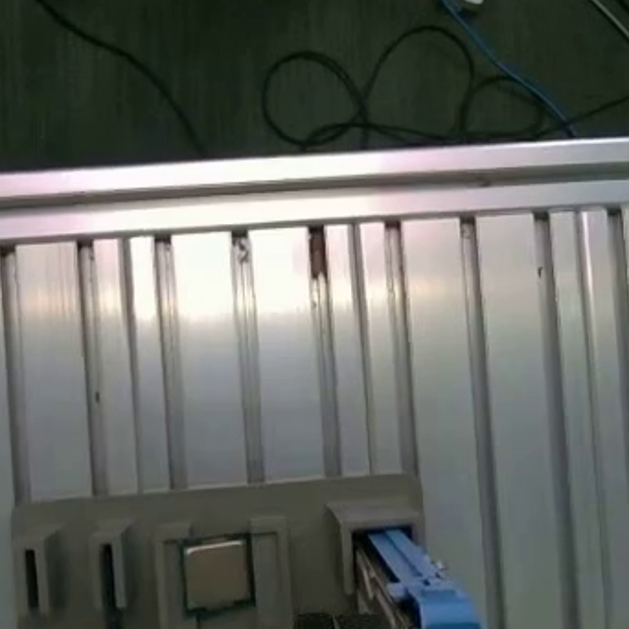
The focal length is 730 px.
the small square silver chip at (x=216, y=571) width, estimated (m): 0.03
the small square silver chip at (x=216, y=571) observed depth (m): 0.36
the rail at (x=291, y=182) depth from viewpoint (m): 0.38
